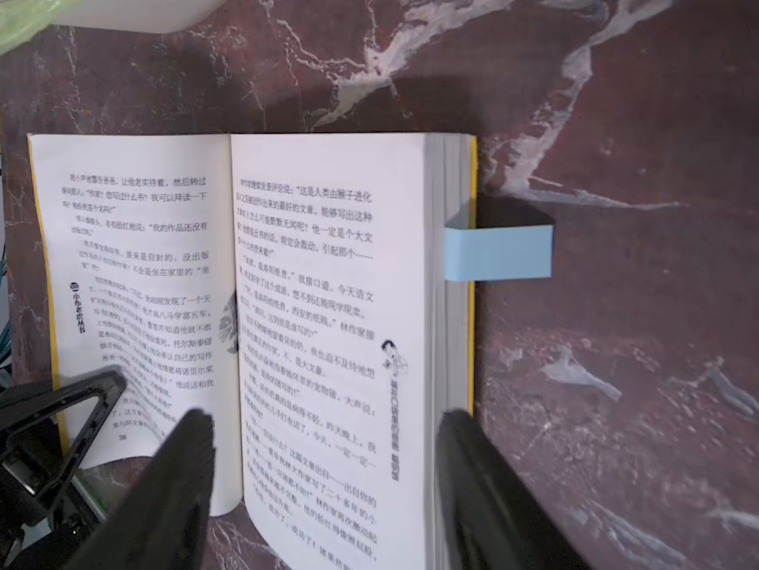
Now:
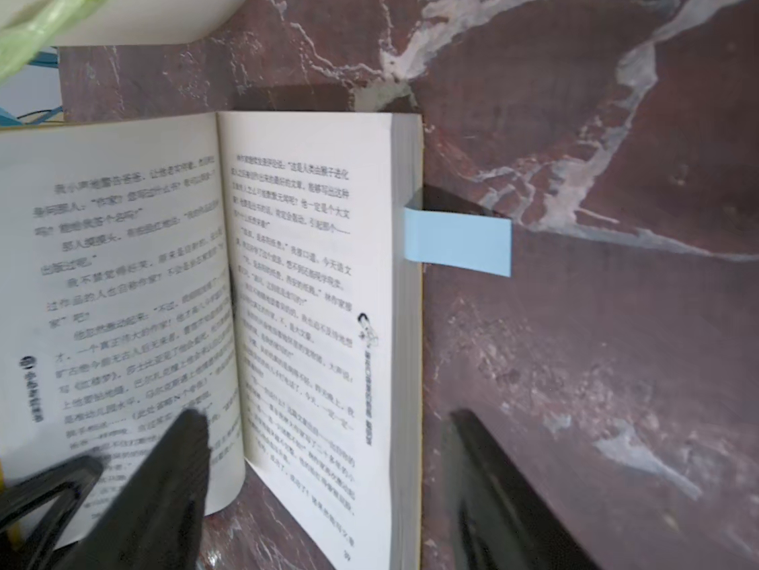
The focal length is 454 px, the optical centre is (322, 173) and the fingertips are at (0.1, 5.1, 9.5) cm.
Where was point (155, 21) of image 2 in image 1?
[143, 10]
